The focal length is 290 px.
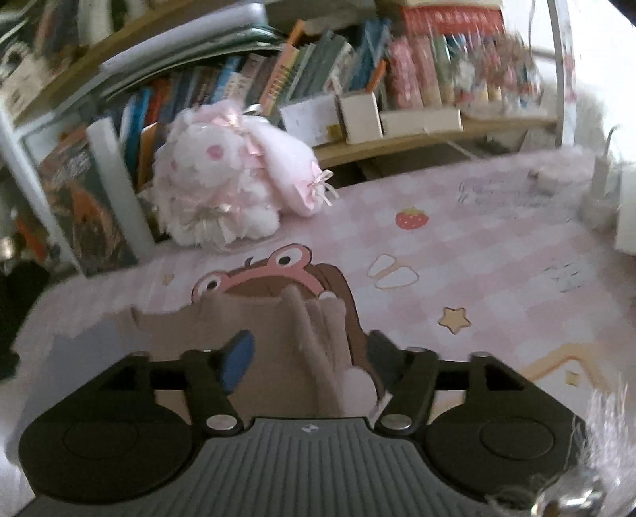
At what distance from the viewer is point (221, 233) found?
335 mm

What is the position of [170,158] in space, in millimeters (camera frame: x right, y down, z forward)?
(-160, -123, 305)

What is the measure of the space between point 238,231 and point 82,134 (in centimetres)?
27.2

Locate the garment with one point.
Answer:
(314,338)

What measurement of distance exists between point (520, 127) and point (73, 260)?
832 mm

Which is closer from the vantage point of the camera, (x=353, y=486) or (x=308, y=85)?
(x=353, y=486)

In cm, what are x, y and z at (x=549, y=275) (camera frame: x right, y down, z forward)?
(21.4, 1.0, 19.7)

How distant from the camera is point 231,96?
0.378 meters

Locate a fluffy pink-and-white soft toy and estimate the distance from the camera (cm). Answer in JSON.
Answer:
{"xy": [223, 179], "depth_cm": 30.2}

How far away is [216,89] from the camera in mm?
364

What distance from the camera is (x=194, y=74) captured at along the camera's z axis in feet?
1.139

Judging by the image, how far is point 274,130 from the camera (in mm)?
306

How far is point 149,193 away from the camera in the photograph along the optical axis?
387 mm

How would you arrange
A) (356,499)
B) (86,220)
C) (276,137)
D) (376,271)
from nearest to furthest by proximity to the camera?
(356,499) → (376,271) → (276,137) → (86,220)

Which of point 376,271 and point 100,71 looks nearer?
point 376,271

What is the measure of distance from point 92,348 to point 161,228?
0.655ft

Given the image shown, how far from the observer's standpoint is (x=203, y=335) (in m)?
0.248

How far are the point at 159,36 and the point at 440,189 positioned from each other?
0.384 meters

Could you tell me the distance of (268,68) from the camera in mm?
367
